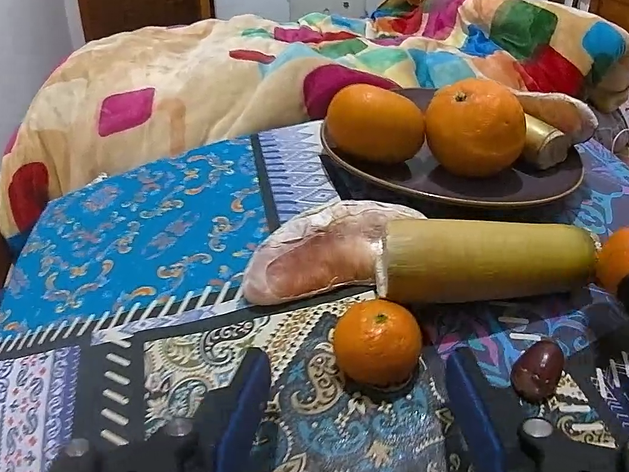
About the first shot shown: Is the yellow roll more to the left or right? Right
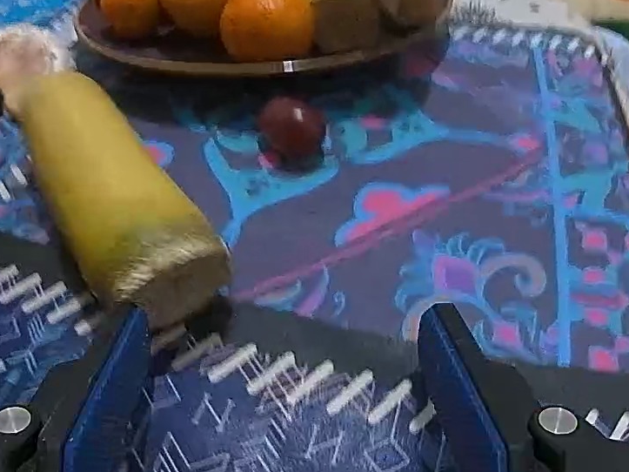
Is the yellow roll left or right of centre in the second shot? Left
